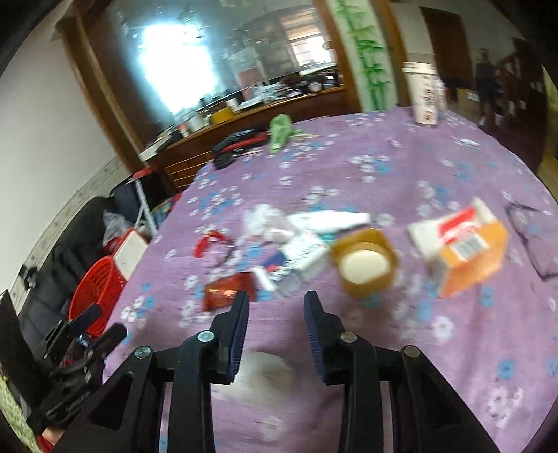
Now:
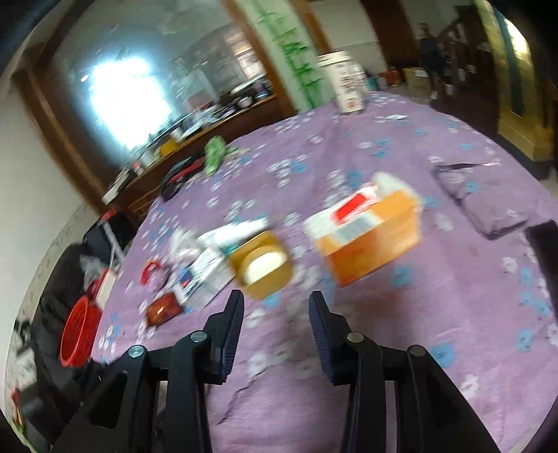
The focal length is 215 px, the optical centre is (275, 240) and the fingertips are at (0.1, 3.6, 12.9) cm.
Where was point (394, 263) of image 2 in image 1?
[482, 284]
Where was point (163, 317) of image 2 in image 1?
[229, 300]
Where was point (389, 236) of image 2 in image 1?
[487, 260]
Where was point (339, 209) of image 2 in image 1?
[444, 224]
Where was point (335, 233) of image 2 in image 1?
[456, 248]
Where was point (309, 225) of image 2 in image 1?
[412, 232]
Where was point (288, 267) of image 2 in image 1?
[392, 270]
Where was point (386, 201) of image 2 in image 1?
[488, 227]
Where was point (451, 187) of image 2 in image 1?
[520, 226]
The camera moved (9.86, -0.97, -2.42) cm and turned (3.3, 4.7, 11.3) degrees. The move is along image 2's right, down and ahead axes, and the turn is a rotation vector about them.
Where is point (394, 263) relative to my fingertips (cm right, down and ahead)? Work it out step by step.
In image 1: (482, 284)
Lens distortion: too large to triangulate
Depth by eye ≈ 18.6 cm
Right of the camera ≈ 11.7 cm
Down from the camera ≈ 2.3 cm
From the fingertips = (right, down, depth) - fingertips = (11.7, 2.3, 18.6) - (0.1, 3.6, 12.9) = (11.6, -1.3, 5.7) cm
Between the fingers? no
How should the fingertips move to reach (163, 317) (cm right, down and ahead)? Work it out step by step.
In image 1: (229, 300)
Lens distortion: too large to triangulate
Depth by eye ≈ 25.4 cm
Right of the camera ≈ -15.6 cm
Down from the camera ≈ 10.6 cm
From the fingertips = (right, down, depth) - fingertips = (-15.6, 10.6, 25.4) - (0.1, 3.6, 12.9) = (-15.7, 7.0, 12.5) cm
Between the fingers? no
